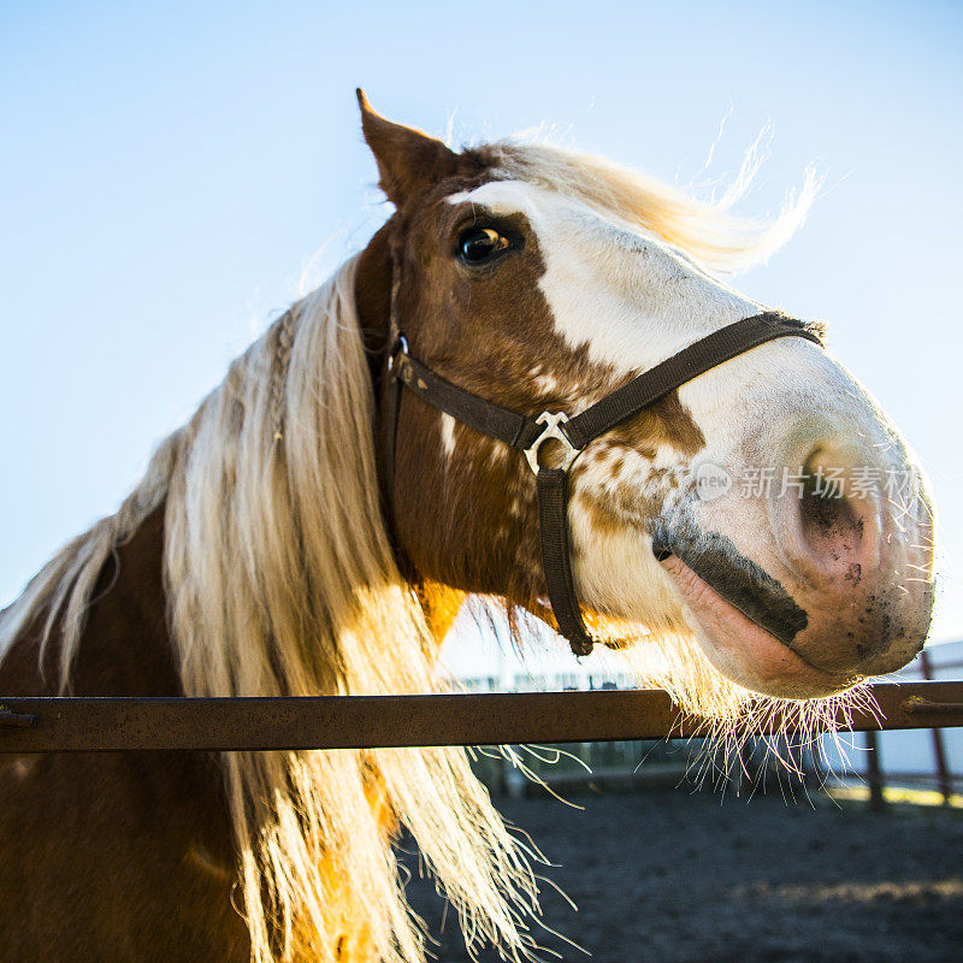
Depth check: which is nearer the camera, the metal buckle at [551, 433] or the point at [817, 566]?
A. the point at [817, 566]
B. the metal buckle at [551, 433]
A
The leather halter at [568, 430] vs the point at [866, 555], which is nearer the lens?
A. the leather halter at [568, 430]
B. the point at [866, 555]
B
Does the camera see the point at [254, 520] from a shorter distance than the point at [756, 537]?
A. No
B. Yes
A
